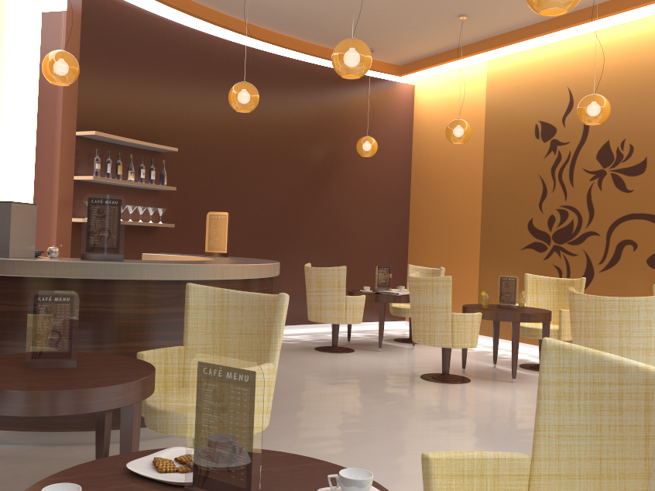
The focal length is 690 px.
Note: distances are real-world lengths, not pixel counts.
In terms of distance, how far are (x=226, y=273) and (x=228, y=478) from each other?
3092 mm

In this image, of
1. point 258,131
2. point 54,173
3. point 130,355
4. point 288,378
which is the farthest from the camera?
point 258,131

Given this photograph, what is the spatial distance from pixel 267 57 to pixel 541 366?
25.6ft

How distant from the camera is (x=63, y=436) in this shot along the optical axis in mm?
4050

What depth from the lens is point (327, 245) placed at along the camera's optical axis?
992 cm

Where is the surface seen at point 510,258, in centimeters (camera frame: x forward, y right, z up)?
(908, 239, -17)

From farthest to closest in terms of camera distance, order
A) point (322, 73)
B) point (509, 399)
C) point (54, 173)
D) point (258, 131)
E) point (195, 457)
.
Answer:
point (322, 73)
point (258, 131)
point (54, 173)
point (509, 399)
point (195, 457)

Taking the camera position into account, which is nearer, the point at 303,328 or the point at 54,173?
the point at 54,173

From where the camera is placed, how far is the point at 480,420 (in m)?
5.16

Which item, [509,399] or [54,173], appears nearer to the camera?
[509,399]

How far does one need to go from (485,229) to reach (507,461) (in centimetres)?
766

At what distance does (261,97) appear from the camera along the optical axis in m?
9.10

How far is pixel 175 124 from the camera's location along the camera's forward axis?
805 cm

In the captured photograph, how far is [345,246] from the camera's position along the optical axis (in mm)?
10130

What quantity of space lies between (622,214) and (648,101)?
125cm

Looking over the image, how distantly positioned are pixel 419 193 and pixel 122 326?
714 cm

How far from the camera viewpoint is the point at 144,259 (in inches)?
249

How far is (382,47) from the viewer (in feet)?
31.1

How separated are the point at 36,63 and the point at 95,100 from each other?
0.91m

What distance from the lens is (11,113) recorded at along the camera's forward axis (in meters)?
6.92

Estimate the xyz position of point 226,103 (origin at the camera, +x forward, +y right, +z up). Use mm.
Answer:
(8681, -1288, 1811)

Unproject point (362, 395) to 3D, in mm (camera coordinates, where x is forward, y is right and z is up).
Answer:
(5819, 295, -1261)

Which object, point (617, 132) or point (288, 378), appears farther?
point (617, 132)
